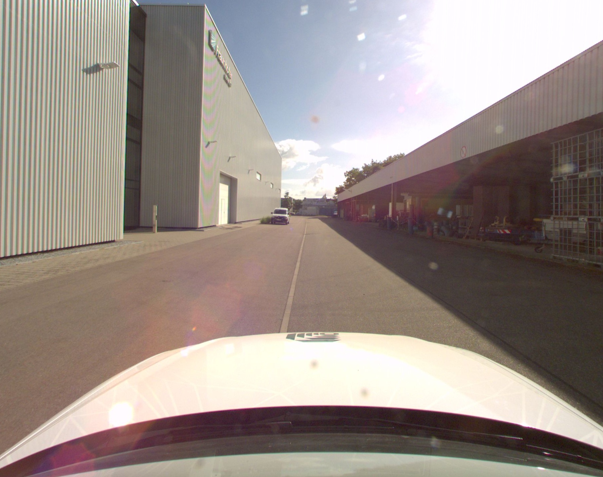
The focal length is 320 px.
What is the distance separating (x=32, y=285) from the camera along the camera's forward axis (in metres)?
5.81

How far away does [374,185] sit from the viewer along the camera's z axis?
3502 centimetres

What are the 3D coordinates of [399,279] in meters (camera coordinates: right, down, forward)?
(2.14, 0.86, 7.11)

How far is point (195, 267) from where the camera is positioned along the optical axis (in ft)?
27.1

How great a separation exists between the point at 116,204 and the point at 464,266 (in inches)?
464

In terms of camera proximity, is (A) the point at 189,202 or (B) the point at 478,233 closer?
(B) the point at 478,233

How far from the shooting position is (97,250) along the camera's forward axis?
10141 millimetres

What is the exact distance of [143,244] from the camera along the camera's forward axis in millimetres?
12253

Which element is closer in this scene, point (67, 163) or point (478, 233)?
point (67, 163)

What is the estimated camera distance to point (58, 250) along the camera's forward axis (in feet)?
31.0

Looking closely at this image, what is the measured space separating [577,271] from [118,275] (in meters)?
10.5

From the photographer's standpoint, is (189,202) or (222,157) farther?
(222,157)

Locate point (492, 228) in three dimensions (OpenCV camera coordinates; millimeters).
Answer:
(8422, -478, 14070)

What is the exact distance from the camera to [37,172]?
27.5 feet

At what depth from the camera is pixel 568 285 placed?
642 centimetres

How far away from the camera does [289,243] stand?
50.8 ft

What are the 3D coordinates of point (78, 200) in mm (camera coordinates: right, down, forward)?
(-6807, -1167, 9925)

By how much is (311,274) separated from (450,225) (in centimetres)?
1446

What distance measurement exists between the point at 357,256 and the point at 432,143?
37.1 ft

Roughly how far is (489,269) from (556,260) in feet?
8.98

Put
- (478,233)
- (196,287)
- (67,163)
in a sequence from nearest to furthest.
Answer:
(196,287) < (67,163) < (478,233)

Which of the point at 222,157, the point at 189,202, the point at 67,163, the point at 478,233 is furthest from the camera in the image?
the point at 222,157

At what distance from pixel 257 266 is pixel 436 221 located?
59.8ft
